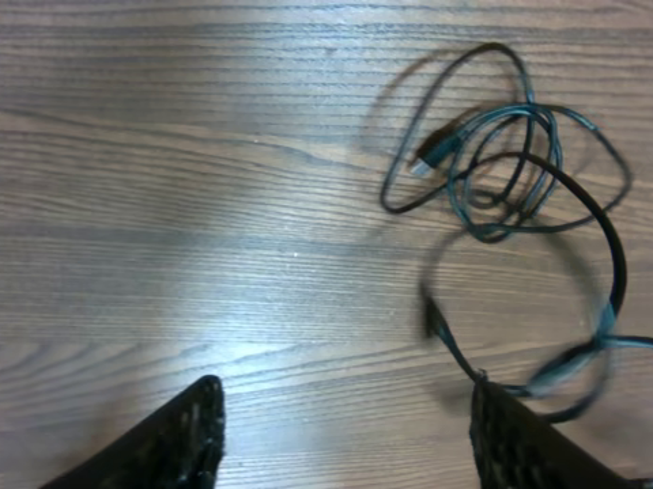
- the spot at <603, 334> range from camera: 41.9 cm
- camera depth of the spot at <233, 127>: 29.1 cm
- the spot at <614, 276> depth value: 38.8 cm
